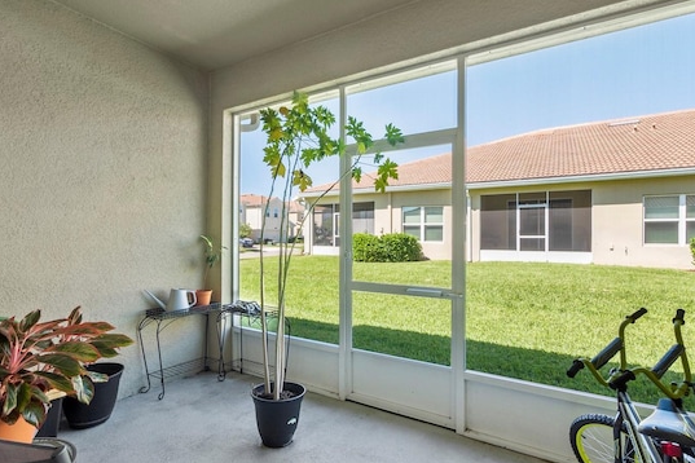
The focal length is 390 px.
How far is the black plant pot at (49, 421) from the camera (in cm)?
241.8
